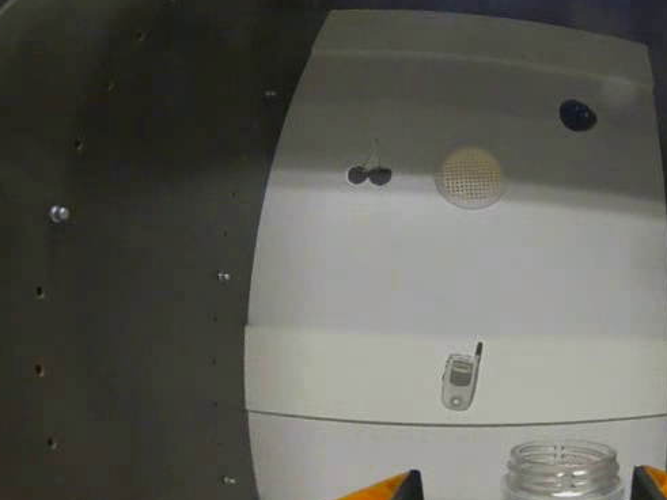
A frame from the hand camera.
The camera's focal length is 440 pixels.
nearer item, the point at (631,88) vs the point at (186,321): The point at (186,321).
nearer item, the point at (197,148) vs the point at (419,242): The point at (197,148).
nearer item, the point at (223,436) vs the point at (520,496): The point at (520,496).
